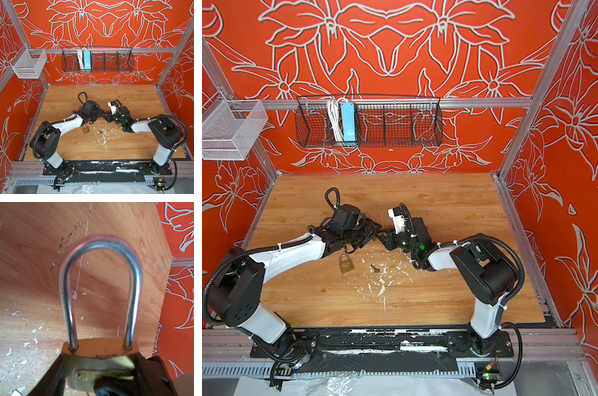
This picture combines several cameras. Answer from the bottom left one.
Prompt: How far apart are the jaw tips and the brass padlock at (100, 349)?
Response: approx. 0.02 meters

